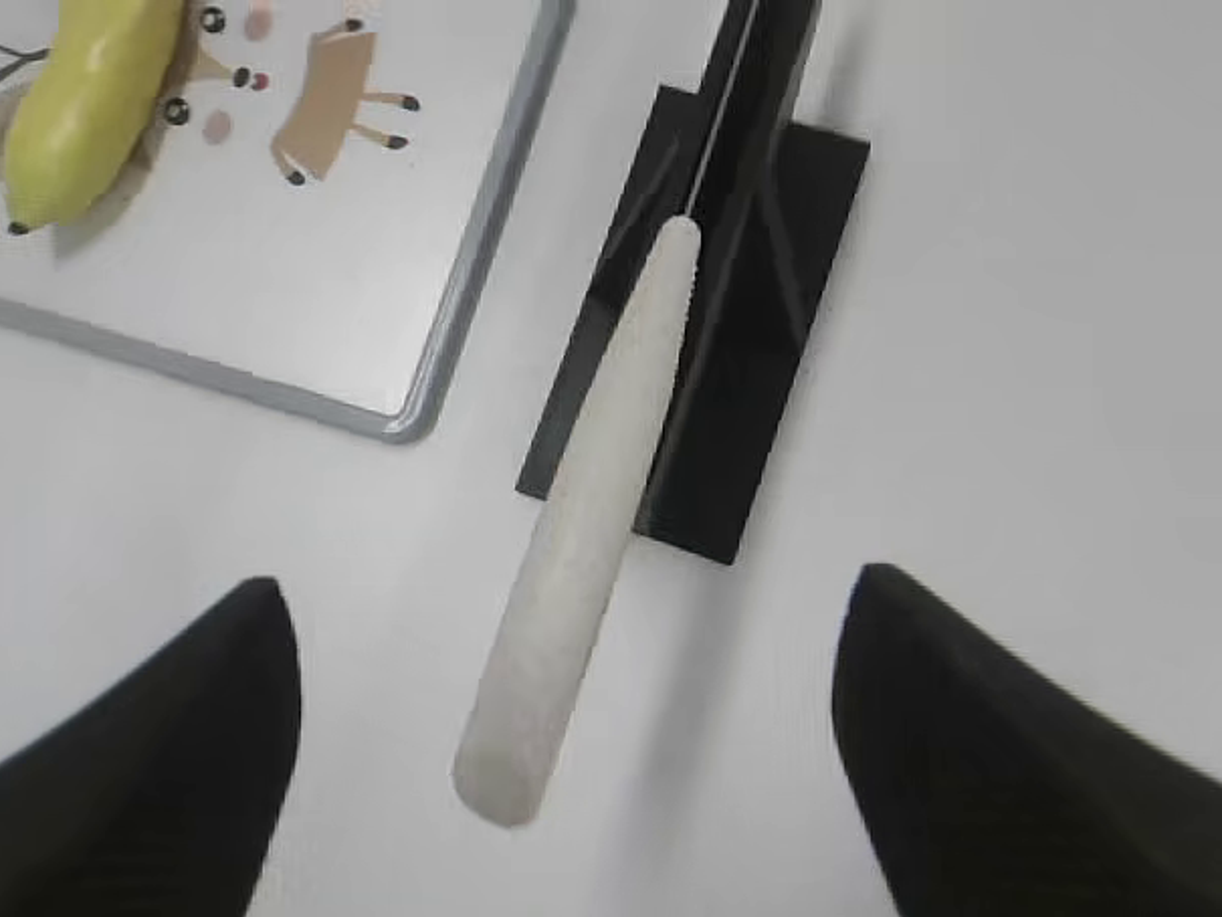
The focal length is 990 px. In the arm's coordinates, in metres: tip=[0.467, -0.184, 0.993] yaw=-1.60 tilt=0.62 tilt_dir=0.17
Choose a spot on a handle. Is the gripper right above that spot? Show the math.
Handle: at (578, 548)
Going straight down, the gripper lands at: (650, 638)
Offset right in the image ≈ -0.008 m
Offset up in the image ≈ 0.019 m
Image right, in the arm's axes = (cos(yaw), sin(yaw)) = (cos(-1.60), sin(-1.60)) = (-0.029, -1.000)
Image up, in the arm's axes = (-sin(yaw), cos(yaw)) = (1.000, -0.029)
Move = offset right × image right + offset up × image up = -0.008 × (-0.029, -1.000) + 0.019 × (1.000, -0.029) = (0.019, 0.007) m
Goal = tip + move = (0.467, -0.184) + (0.019, 0.007) = (0.486, -0.177) m
Distance to move = √(0.019² + 0.007²) = 0.02025 m
Lined up (within 0.02 m)? 0.02025 ≥ 0.02, so no
